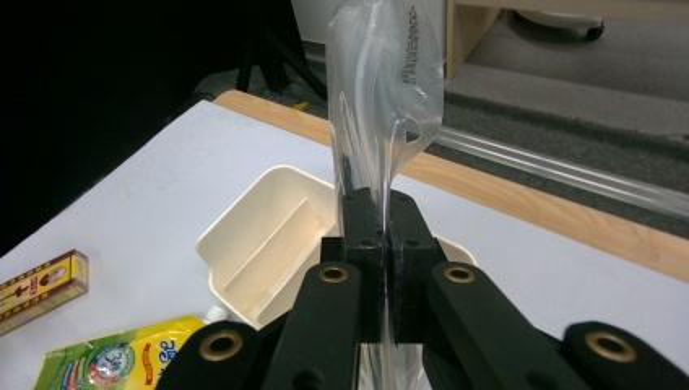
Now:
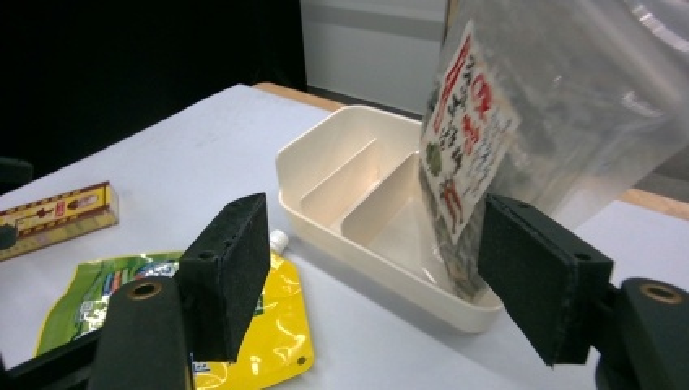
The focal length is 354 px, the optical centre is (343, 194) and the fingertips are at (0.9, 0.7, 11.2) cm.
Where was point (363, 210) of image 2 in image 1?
[281, 297]
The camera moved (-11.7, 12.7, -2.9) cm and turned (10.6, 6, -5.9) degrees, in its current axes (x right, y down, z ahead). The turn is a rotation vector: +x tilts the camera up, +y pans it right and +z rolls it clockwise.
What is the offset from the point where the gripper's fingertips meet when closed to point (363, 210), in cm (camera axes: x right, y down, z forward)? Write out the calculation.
Match in image 1: (281, 297)
Lens distortion: small
Without the rotation = (281, 297) rotated by (-10.6, -6, 5.9) degrees = (221, 367)
Shift in y = 367 - 210 = 157 px
Pixels from centre = 367 - 194 = 173 px
Depth = (focal length × move down - pixels from centre × move ahead) / shift = (354 × 12.7 - 173 × (-2.9)) / 157 = (4495.8 - (-501.7)) / 157 = 4997.5 / 157 = 31.8 cm
Right of the camera = (x - centre x) × depth / focal length = (363 - 343) × 31.8 / 354 = 1.8 cm
Down from the camera = (y - centre y) × depth / focal length = (210 - 194) × 31.8 / 354 = 1.4 cm
Offset = (right, down, depth) - fingertips = (1.8, 1.4, 31.8) - (0.9, 0.7, 11.2) = (0.9, 0.7, 20.6) cm
Between the fingers? no
